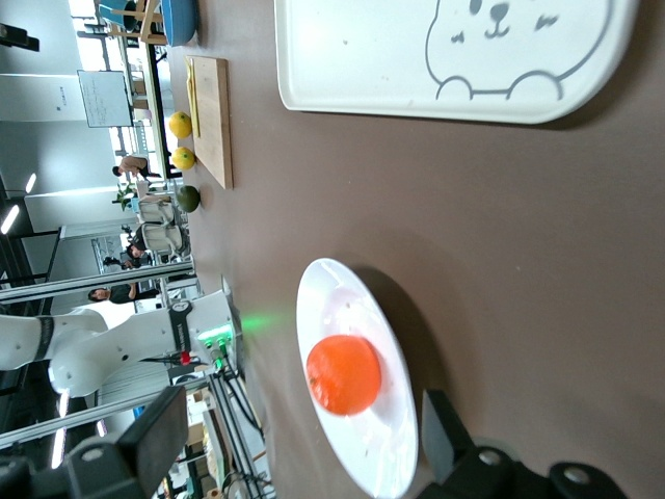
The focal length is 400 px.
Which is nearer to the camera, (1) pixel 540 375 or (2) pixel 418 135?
(1) pixel 540 375

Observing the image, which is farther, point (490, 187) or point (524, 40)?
point (490, 187)

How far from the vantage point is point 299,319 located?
1.535 feet

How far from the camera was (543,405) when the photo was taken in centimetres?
22.4

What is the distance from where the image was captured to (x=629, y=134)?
0.17 m

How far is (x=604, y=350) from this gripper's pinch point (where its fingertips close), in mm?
141

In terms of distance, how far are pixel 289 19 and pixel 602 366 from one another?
0.43m

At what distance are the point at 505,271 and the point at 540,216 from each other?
4.1cm

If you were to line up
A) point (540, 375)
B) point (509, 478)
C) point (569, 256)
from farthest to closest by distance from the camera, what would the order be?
point (540, 375) → point (569, 256) → point (509, 478)

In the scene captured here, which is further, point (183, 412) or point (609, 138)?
point (609, 138)

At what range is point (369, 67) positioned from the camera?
1.046 feet

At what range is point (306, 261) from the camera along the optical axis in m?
0.52

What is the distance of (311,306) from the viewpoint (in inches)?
17.60

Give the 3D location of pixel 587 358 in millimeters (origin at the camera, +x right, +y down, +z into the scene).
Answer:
(125, 53, 197)

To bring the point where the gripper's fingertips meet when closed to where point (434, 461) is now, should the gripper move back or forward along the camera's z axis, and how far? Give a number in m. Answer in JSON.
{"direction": "back", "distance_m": 0.033}

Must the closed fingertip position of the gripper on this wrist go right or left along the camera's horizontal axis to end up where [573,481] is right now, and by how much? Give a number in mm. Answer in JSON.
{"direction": "right", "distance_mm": 67}

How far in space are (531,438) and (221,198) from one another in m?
0.81

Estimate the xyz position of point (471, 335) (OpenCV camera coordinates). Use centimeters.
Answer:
(9.1, 5.6, 26.8)

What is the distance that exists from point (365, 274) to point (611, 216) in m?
0.23

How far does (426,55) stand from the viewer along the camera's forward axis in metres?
0.26

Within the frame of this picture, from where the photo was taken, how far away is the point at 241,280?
2.867 feet

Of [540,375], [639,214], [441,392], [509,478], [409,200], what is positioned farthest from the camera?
[409,200]

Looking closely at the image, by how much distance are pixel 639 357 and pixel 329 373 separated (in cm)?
23.7

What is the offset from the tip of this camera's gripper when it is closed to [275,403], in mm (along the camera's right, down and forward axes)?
(-104, 237, 616)

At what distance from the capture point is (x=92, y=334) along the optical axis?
91.6 centimetres

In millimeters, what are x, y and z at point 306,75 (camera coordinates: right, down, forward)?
(-31, -186, 423)

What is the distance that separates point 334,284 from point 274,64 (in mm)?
296
